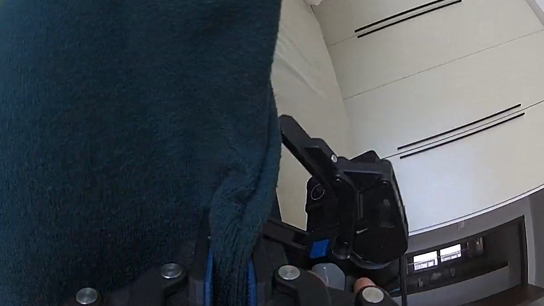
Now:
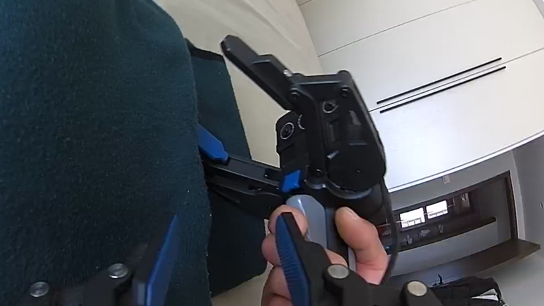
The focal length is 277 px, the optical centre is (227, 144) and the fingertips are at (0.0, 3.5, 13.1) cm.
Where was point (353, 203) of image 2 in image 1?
[372, 273]
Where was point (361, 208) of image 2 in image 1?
[379, 277]
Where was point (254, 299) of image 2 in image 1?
out of view
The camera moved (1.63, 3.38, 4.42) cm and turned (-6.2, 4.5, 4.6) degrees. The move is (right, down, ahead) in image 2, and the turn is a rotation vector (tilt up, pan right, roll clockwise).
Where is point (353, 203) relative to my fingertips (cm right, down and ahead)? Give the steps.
Same point in image 1: (372, 273)
Lens distortion: too large to triangulate
Estimated depth ≈ 19.4 cm
Right of the camera ≈ 9.7 cm
Down from the camera ≈ 4.5 cm
From the fingertips = (right, down, depth) − fingertips = (9.7, 4.5, 19.4) − (0.0, 3.5, 13.1) = (9.7, 1.0, 6.3) cm
Is that point where the fingertips would close? no
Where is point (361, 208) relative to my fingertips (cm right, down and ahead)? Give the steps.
Same point in image 1: (379, 277)
Lens distortion: too large to triangulate
Estimated depth ≈ 19.3 cm
Right of the camera ≈ 10.4 cm
Down from the camera ≈ 5.0 cm
From the fingertips = (right, down, depth) − fingertips = (10.4, 5.0, 19.3) − (0.0, 3.5, 13.1) = (10.4, 1.5, 6.2) cm
Is that point where the fingertips would close? no
